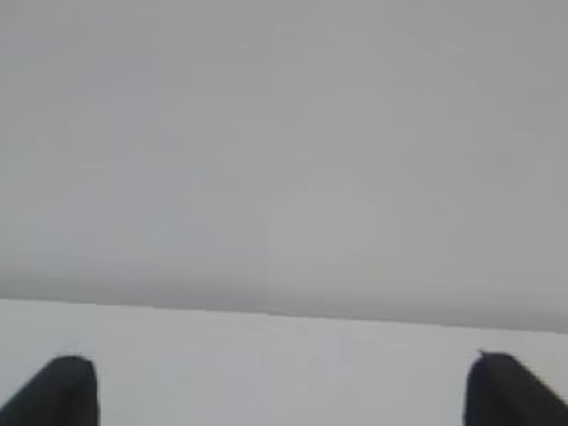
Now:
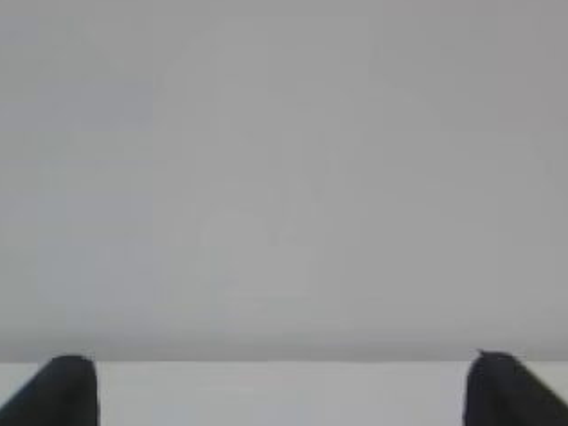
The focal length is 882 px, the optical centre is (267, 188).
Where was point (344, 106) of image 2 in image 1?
[459, 84]
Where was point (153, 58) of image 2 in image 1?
[279, 32]
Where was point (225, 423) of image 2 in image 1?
[325, 372]
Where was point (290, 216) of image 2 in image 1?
[397, 183]
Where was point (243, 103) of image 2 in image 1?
[361, 77]
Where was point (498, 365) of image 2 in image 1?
on the gripper
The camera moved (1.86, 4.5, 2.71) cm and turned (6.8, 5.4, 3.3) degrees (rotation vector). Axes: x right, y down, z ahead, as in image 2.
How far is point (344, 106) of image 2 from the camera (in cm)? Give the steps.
In image 1: (459, 84)
Lens distortion: small
Without the rotation = (459, 84) rotated by (-6.8, -5.4, -3.3) degrees = (369, 182)
Parallax in y = 182 - 106 = 76 px
Pixels from centre = 182 - 188 = -6 px
Depth = (focal length * move down - pixels from centre * move ahead) / parallax = (882 * 4.5 - (-6) * 2.71) / 76 = (3969 - (-16.26)) / 76 = 3985.26 / 76 = 52.4 cm
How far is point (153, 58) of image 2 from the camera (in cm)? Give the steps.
In image 1: (279, 32)
Lens distortion: small
Without the rotation = (279, 32) rotated by (-6.8, -5.4, -3.3) degrees = (190, 140)
Parallax in y = 140 - 58 = 82 px
Pixels from centre = 140 - 188 = -48 px
Depth = (focal length * move down - pixels from centre * move ahead) / parallax = (882 * 4.5 - (-48) * 2.71) / 82 = (3969 - (-130.08)) / 82 = 4099.08 / 82 = 50.0 cm
